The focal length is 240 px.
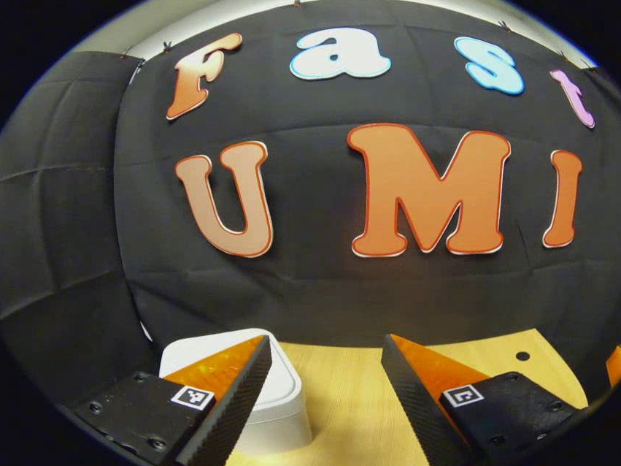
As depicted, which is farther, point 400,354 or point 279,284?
point 279,284

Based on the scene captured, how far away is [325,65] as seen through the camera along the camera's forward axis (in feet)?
1.489

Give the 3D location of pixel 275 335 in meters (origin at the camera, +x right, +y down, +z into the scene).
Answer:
(-0.129, 0.409, 0.750)

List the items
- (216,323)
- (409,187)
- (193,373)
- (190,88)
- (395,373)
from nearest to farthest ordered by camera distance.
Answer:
(193,373), (395,373), (409,187), (190,88), (216,323)

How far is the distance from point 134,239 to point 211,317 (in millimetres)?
419

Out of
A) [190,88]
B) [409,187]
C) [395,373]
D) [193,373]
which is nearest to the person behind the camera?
[193,373]

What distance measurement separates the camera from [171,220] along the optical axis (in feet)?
2.117

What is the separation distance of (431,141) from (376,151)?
127 mm

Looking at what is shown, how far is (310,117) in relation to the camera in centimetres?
48.2

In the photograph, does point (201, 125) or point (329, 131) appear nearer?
point (329, 131)

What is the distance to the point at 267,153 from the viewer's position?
1.712ft

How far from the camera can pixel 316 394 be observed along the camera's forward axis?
1.615 ft

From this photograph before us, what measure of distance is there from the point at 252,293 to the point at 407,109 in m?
0.702

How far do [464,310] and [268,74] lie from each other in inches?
36.41

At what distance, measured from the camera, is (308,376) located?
57.2 centimetres

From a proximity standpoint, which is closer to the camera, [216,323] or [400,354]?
[400,354]

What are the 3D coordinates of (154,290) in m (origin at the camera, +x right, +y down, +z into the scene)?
(-0.565, 0.225, 0.683)

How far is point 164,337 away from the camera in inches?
28.35

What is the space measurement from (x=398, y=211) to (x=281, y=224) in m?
0.276

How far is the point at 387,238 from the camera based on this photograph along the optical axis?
50.9 centimetres

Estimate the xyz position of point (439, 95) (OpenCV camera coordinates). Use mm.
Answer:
(292, -371, 395)

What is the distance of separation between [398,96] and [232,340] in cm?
68.5

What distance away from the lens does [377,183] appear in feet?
1.546
